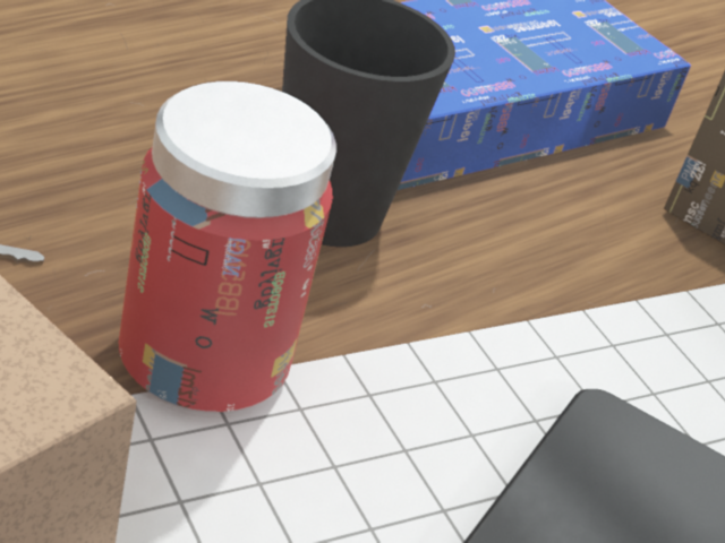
how far away is the jar at [224, 244] from the camera in this shot
A. 31.9 inches
B. 15.8 inches
Answer:
B
Can you measure the jar at [224, 244] to the cup at [366, 102]?
A. 2.3 inches
B. 8.9 inches
C. 4.5 inches
D. 1.1 inches
Answer:
C
What's the z-distance of the cup at [366, 102] from the camera?
A. 71.1 inches
B. 37.1 inches
C. 19.3 inches
Answer:
C
What's the range from the camera to the spot at pixel [543, 488]?
A. 11.8 inches
B. 26.4 inches
C. 7.9 inches
D. 17.6 inches
Answer:
D
Please determine how far apart the spot at pixel [692, 152] and the spot at pixel [543, 488] are.
A. 5.2 inches
B. 8.3 inches
Answer:
B
What is the depth value of the spot at pixel [708, 178]?
A. 23.4 inches
B. 12.7 inches
Answer:
A
Taking the spot at pixel [393, 2] as the reference, how far behind it is the spot at pixel [517, 7] in depth?
A. 2.5 inches
B. 1.7 inches
C. 3.6 inches
D. 5.2 inches
Answer:
D
